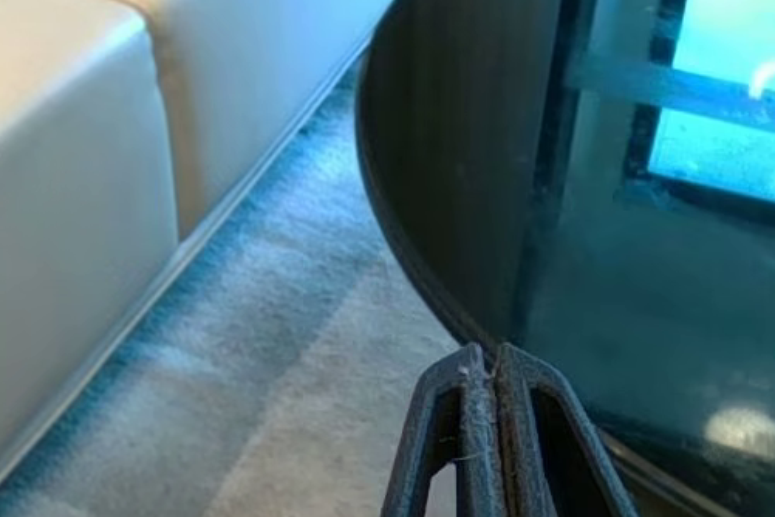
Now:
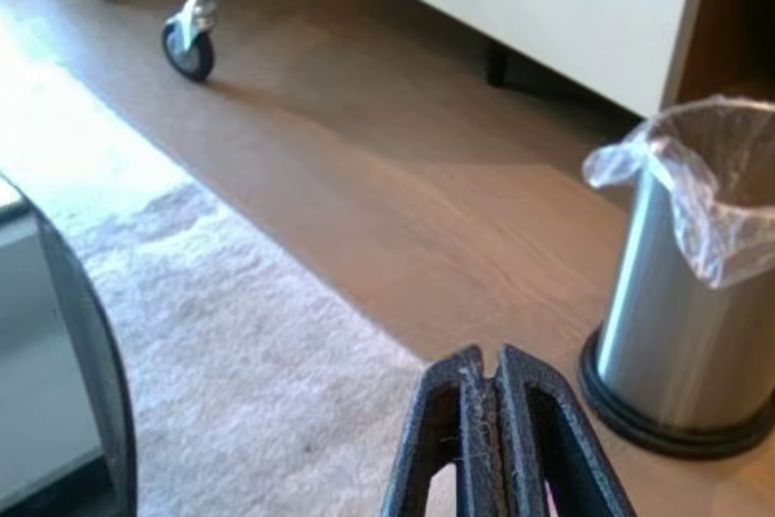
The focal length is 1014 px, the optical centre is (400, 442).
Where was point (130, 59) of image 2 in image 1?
hidden
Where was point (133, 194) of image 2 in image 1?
hidden
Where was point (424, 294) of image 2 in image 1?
hidden
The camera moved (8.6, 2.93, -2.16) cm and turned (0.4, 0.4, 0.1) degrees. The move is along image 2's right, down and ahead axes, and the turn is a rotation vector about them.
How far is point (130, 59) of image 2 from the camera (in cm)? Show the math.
Match in image 1: hidden, so can't triangulate
Depth by eye ≈ 167.4 cm
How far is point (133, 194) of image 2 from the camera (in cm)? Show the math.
Match in image 1: hidden, so can't triangulate
Depth by eye ≈ 139.1 cm
